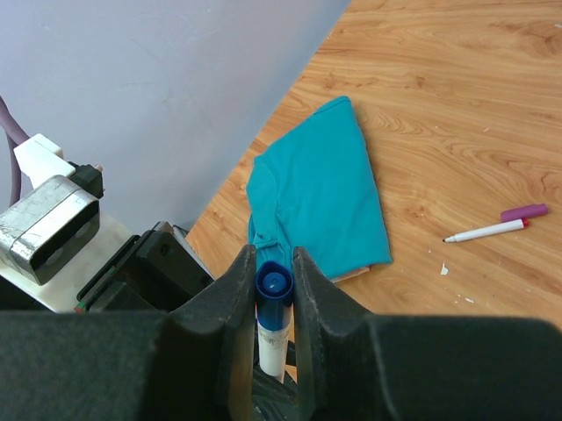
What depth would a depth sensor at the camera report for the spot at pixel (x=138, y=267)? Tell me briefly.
19.7 cm or so.
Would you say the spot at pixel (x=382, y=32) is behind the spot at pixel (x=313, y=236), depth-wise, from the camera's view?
Yes
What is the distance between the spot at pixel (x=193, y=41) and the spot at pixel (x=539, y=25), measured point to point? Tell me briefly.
My estimate is 55.2 cm.
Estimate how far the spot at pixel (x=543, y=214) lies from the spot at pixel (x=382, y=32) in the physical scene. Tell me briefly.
About 44.8 cm.
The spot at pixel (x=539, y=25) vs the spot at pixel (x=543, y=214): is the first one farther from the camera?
Yes
